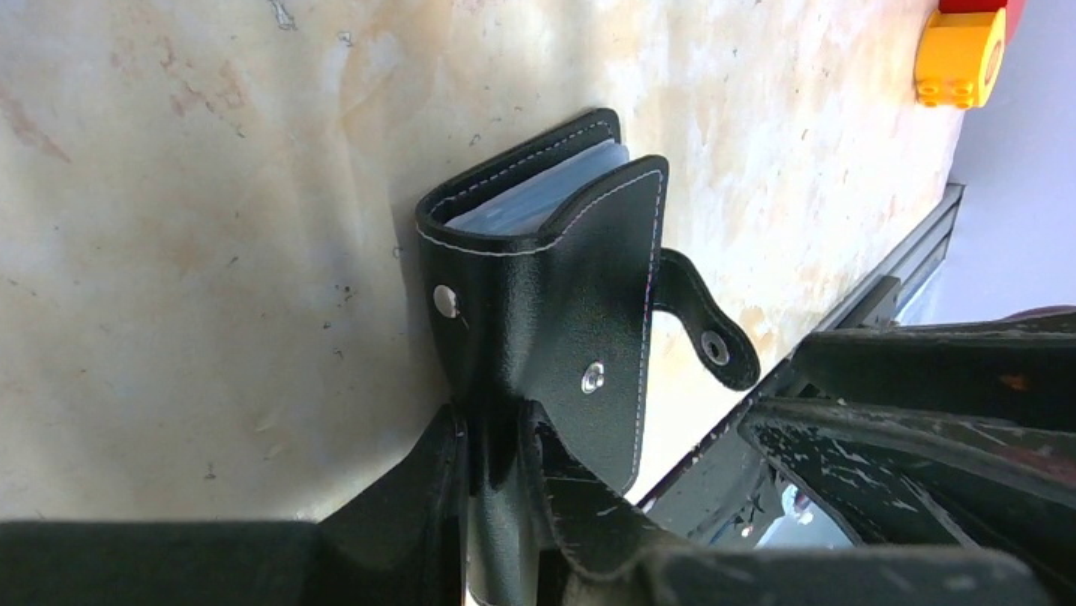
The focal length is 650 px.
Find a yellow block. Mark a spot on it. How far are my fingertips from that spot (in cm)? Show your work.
Where the fingertips would meet: pixel (491, 417), depth ~ 14.9 cm
Yellow block: pixel (964, 36), depth ~ 34.7 cm
Ahead = object depth - fingertip depth = 34.7 - 14.9 = 19.8 cm
Right of the fingertips ~ 25.7 cm
Down from the fingertips ~ -18.0 cm
Straight-line distance = sqrt(ahead**2 + right**2 + down**2) = sqrt(19.8**2 + 25.7**2 + (-18.0)**2) = 37.1 cm
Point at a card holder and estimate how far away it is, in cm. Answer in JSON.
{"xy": [540, 299], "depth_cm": 12.6}
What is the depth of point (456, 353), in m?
0.130
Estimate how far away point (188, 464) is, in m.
0.107
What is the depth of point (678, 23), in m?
0.177
